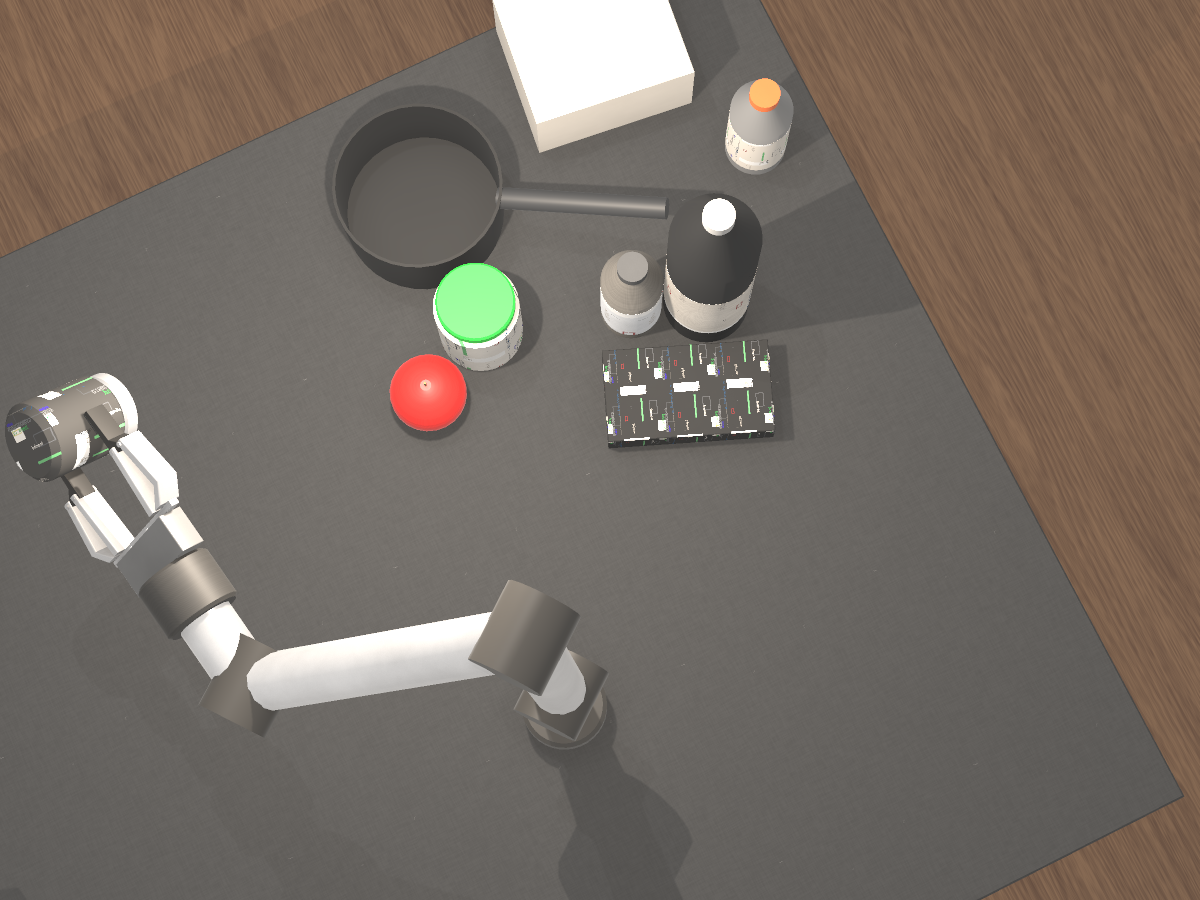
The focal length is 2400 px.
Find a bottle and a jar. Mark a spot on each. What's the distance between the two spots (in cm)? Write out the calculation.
Bottle: at (631, 293), depth ≈ 233.0 cm
Jar: at (478, 316), depth ≈ 233.7 cm
Offset across the image ≈ 15.0 cm
Depth offset = 233.7 - 233.0 = 0.7 cm
Distance = √(offset across the image² + depth offset²) = √(15.0² + 0.7²) = 15.0 cm
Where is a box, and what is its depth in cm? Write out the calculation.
Pixel: (688, 393)
Edges: (605, 399), (771, 388)
Span in the image = √((771 - 605)² + (399 - 388)²) = 166 px
Actual span ≈ 16.7 cm
Depth = focal length · actual span / span in the image = 2400 · 16.7 / 166 = 241.4 cm
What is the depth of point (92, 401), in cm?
206.4
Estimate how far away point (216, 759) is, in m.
2.383
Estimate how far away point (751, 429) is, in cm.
240.7
